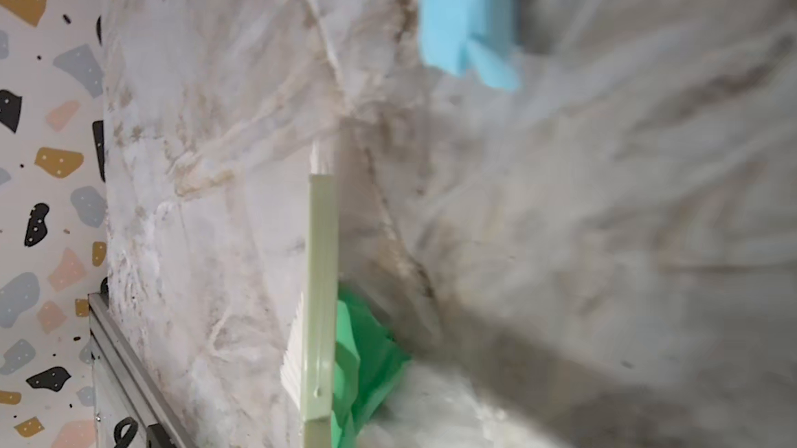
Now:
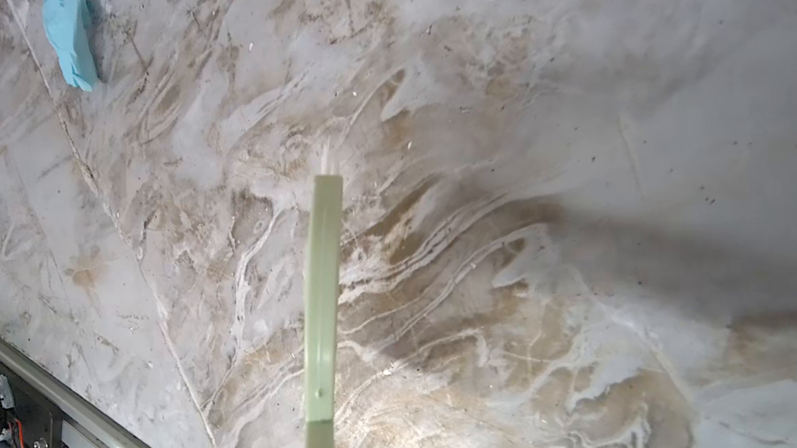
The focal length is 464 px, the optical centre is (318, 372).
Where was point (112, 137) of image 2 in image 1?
[528, 216]
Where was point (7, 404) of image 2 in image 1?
out of view
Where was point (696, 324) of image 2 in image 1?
out of view
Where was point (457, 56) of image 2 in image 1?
out of view
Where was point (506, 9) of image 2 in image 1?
out of view
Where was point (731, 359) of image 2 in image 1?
out of view
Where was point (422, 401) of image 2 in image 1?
out of view
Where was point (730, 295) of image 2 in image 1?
out of view
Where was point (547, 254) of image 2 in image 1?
out of view
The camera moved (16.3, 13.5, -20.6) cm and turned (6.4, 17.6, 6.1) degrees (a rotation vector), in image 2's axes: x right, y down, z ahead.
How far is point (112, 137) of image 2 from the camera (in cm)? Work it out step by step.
Same point in image 1: (528, 216)
Lens distortion: small, but non-square pixels can throw off triangulation
Depth by eye: about 34.0 cm
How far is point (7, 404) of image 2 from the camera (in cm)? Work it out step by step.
Same point in image 1: out of view, so can't triangulate
Depth by eye: about 46.1 cm
